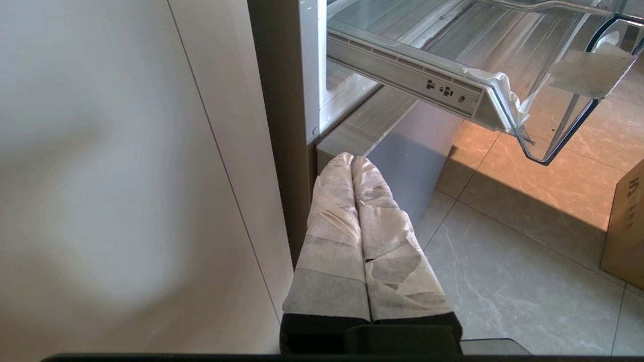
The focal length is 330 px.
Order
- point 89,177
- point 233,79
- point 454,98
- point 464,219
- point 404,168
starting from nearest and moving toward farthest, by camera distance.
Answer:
point 89,177 → point 233,79 → point 454,98 → point 404,168 → point 464,219

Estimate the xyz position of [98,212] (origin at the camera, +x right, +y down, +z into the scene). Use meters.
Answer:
(-0.151, 0.020, 0.220)

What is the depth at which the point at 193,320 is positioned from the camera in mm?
385

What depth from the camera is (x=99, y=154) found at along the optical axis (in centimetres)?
20.1

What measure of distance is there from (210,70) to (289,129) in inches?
5.52

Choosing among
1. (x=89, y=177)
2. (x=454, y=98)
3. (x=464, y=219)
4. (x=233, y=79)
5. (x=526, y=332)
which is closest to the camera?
(x=89, y=177)

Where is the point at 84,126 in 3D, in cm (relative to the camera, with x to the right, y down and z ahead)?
(-13.6, -3.3, 18.7)

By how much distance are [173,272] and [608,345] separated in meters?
1.273

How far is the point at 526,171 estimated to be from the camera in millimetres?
1376

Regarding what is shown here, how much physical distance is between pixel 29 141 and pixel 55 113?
0.019 metres

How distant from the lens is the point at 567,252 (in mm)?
1162

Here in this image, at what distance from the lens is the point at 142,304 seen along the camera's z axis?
29.9 cm

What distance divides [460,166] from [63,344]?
1.401m

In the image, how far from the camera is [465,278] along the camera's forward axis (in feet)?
3.633

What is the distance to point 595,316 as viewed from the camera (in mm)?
1033

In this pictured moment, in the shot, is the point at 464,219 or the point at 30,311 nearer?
the point at 30,311

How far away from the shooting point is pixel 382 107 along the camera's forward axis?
1.445ft

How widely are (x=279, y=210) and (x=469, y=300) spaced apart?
2.906ft

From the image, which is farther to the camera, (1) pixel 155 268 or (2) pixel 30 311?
(1) pixel 155 268

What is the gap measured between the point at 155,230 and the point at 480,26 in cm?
60.6

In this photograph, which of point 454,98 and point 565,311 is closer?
point 454,98

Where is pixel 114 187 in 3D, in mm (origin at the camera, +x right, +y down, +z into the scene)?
(-140, 2, 221)

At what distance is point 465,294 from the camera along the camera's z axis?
107.5cm
